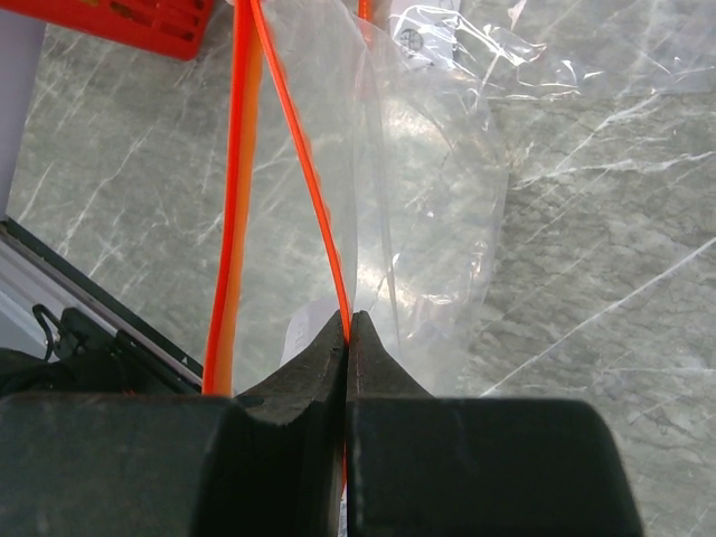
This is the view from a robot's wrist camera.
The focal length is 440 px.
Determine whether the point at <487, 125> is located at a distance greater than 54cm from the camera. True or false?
false
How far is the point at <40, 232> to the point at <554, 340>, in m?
Going straight from the point at <40, 232> to the point at <554, 340> covers 0.608m.
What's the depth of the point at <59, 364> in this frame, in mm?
From where the picture was taken, the point at <59, 364> is about 443mm away.
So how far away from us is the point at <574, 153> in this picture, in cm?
Seen from the camera, the point at <574, 153> lies at a depth of 31.7cm.
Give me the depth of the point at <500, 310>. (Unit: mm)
Along the camera's viewing axis, the point at <500, 310> is 348mm out.
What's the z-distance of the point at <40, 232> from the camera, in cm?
The point at <40, 232> appears at a camera distance of 55.4cm.
